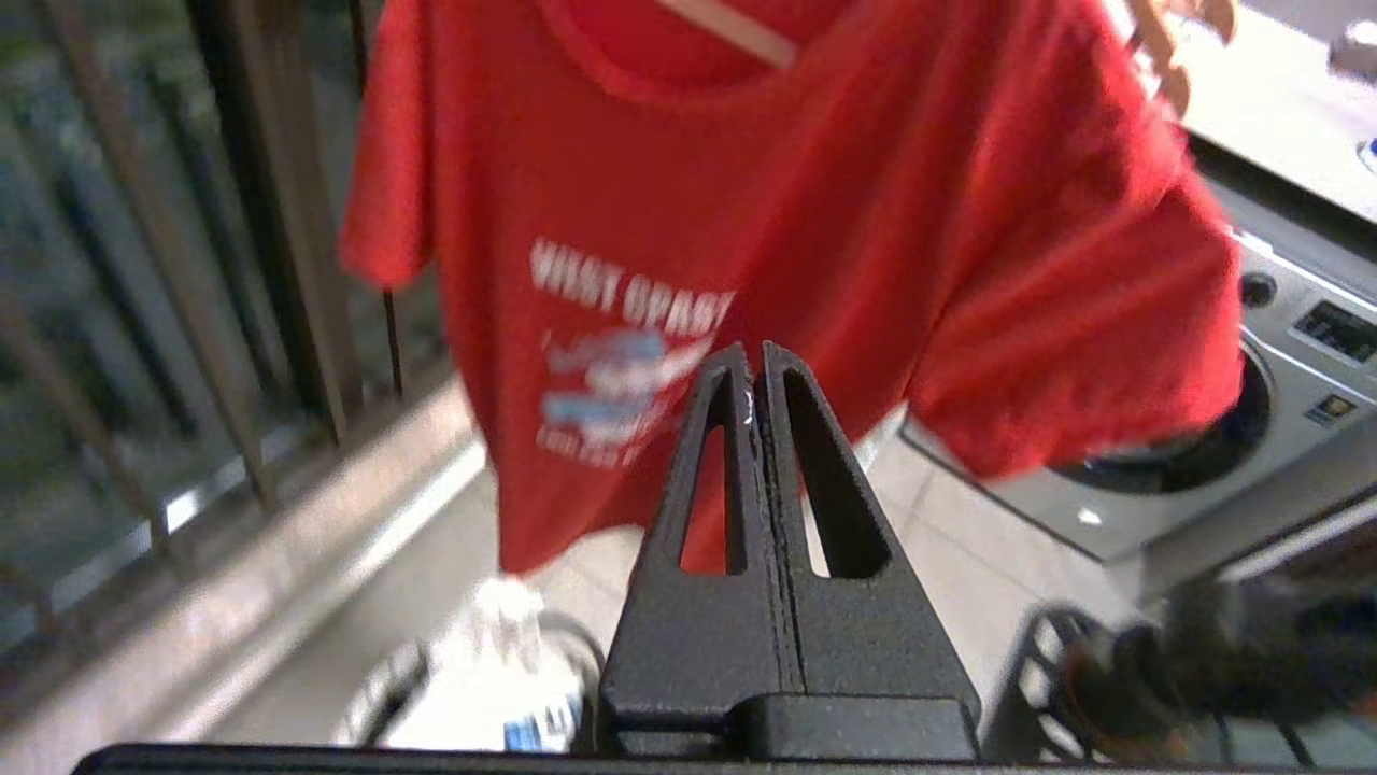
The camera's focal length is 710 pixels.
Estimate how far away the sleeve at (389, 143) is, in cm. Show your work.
Actual span: about 4.6 cm
Edge pixels: (357, 140), (427, 147)
Span in pixels = sqrt((427 - 357)^2 + (147 - 140)^2) = 70 px
Distance from the camera = focal length * actual span / span in pixels = 710 * 4.6 / 70 = 46.7 cm
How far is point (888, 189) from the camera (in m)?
0.38
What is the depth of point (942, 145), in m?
0.36
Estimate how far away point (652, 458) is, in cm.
56.6
